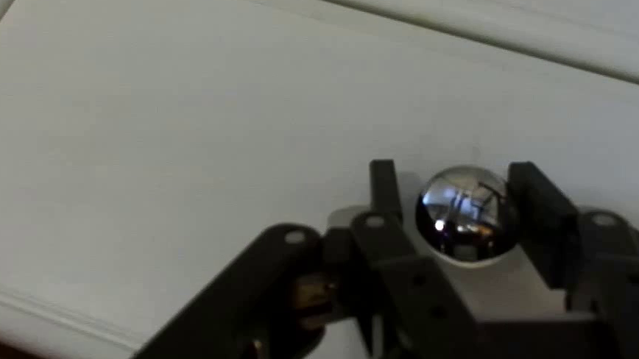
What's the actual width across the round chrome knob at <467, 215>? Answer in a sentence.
Side to side, the width of the round chrome knob at <467, 215> is about 2.8 cm.
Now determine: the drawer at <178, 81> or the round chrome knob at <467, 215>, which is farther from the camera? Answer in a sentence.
When the drawer at <178, 81> and the round chrome knob at <467, 215> are compared by camera distance, the farther is the drawer.
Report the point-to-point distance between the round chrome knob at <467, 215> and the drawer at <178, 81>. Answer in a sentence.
The actual distance between the round chrome knob at <467, 215> and the drawer at <178, 81> is close to 11.1 cm.
